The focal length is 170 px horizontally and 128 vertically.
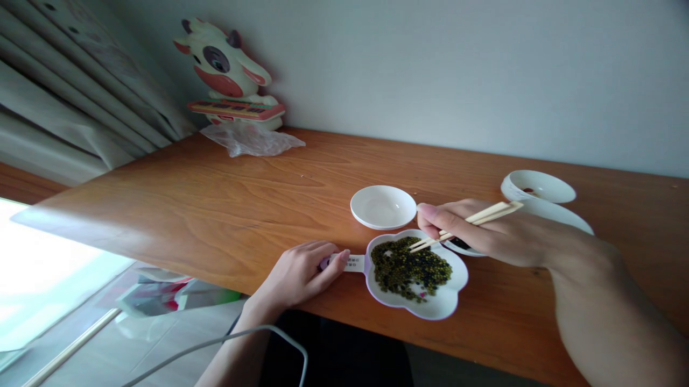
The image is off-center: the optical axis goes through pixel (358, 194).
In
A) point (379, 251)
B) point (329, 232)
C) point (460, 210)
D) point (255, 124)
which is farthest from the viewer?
point (255, 124)

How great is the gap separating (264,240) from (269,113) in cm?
46.6

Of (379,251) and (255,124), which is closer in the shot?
(379,251)

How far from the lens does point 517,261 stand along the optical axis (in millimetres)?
136

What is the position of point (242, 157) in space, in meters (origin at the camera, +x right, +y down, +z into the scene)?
(-0.333, -0.140, 0.481)

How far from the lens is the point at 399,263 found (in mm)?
268

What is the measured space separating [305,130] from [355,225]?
20.11 inches

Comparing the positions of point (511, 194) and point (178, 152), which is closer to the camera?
point (511, 194)

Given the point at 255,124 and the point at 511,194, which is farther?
the point at 255,124

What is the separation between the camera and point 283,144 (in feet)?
1.613

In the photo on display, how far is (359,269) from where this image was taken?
0.769 feet

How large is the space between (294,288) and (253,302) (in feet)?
0.195

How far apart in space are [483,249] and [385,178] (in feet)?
1.011

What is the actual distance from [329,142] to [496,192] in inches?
19.45

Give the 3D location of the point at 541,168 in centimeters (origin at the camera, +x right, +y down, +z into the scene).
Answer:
(51.4, -9.5, 46.5)

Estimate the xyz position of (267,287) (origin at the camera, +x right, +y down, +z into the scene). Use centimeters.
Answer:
(-11.6, 16.0, 21.5)

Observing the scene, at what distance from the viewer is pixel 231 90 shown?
0.477m

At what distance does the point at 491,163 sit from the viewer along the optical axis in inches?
18.69

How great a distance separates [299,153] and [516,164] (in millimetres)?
628

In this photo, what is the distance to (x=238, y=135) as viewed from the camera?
49.0cm

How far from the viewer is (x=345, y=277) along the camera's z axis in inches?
10.16

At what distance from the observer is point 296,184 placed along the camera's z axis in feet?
1.336

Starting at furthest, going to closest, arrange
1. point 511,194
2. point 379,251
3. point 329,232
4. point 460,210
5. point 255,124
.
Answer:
point 255,124
point 511,194
point 329,232
point 379,251
point 460,210
